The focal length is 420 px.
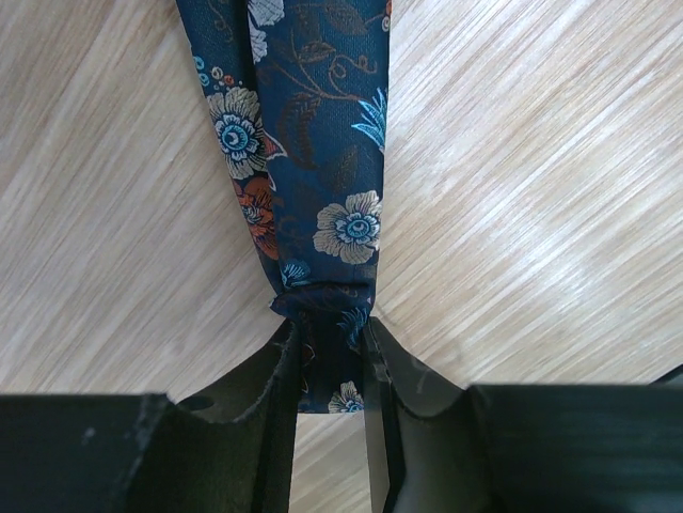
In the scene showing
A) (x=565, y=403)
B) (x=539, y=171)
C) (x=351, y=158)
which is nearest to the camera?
(x=565, y=403)

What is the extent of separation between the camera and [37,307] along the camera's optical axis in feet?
0.429

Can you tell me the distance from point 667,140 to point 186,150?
0.149 metres

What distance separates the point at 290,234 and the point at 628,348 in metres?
0.181

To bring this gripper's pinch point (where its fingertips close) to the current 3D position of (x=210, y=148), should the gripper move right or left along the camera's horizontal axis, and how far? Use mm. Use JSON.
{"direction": "left", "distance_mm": 32}

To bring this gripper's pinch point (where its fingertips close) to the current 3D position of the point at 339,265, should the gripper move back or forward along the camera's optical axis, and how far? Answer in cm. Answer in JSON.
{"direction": "back", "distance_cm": 2.9}

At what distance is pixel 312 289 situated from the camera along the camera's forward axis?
0.407ft

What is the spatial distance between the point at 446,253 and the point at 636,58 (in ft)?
0.254

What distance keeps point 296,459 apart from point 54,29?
0.336 ft

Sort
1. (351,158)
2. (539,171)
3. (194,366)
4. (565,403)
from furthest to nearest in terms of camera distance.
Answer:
(194,366), (539,171), (351,158), (565,403)

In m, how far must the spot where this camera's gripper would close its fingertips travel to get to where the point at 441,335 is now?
0.051

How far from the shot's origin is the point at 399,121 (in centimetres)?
11.5

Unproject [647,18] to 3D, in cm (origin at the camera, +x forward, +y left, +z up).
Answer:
(11.0, -8.1, 6.4)

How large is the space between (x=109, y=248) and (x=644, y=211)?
0.181 m

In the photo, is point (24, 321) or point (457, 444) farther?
point (24, 321)

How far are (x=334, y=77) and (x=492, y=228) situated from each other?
7.9 cm

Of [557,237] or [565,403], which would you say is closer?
[565,403]

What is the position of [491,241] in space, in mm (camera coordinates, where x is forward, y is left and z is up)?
(146, -52, 6)

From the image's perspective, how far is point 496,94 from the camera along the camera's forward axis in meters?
0.115

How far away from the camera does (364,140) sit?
101 mm

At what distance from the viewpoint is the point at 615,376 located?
21.2 centimetres

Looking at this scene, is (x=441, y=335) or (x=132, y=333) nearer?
(x=132, y=333)

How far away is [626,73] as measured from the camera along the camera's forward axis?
0.388 feet

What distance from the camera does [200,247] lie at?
0.128 meters

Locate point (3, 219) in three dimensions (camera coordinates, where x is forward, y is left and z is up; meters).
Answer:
(0.112, 0.092, 0.011)

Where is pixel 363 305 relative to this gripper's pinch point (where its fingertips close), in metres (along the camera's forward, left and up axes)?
(-0.022, -0.010, 0.004)

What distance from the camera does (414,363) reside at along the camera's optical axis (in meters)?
0.090
